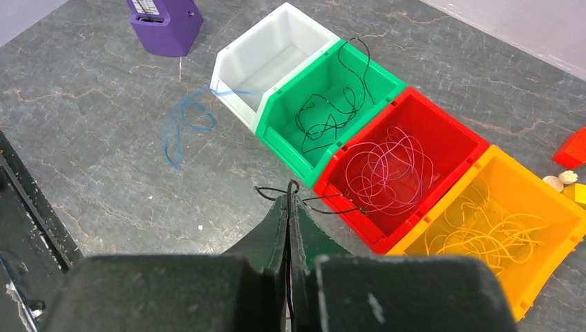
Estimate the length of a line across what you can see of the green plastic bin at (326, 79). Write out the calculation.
Real size ≈ 17.9 cm
Opposite edges: (278, 155), (367, 60)
Apparent size = √((367 − 278)² + (155 − 60)²) = 130 px
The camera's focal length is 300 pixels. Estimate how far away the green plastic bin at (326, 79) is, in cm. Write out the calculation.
Depth = focal length × real size / apparent size = 300 × 17.9 / 130 = 41.3 cm
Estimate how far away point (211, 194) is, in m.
0.449
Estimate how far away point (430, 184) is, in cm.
40.5
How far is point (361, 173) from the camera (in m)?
0.428
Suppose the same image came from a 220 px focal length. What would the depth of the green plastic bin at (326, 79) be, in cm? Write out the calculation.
Depth = focal length × real size / apparent size = 220 × 17.9 / 130 = 30.3 cm
